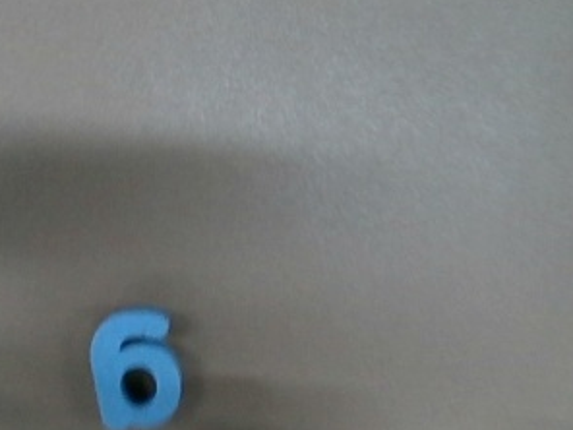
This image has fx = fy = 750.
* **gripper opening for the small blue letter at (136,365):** 23 mm
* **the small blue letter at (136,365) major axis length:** 34 mm
